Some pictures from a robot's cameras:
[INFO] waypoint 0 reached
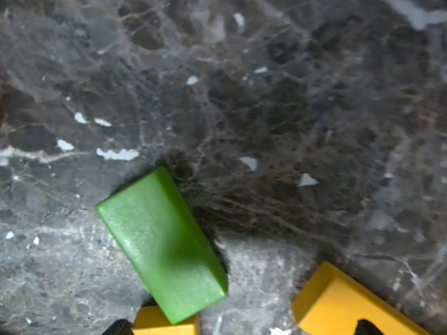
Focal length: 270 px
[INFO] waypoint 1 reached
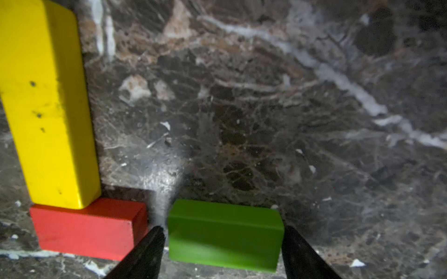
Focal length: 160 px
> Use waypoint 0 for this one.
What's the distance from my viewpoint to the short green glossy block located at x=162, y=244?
The short green glossy block located at x=162, y=244 sits about 0.111 meters away.
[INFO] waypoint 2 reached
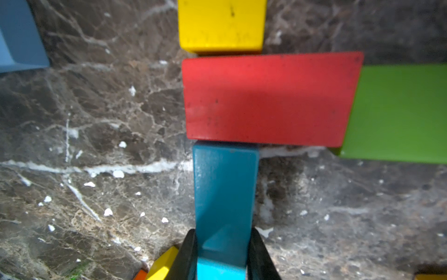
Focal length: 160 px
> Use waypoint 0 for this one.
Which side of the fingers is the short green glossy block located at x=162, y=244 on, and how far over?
Should be 0.033 meters to the left.
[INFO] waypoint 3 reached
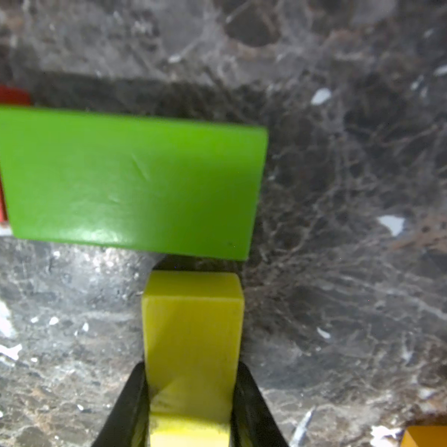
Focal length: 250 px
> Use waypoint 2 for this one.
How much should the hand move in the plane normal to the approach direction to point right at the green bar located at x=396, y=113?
Needs 0.057 meters to the right and 0.073 meters up to point at the green bar located at x=396, y=113.
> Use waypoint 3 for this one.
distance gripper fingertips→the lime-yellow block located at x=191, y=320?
I estimate 0.035 meters.
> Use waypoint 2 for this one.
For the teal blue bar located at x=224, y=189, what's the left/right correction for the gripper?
0.001 meters to the right to line up with the teal blue bar located at x=224, y=189.
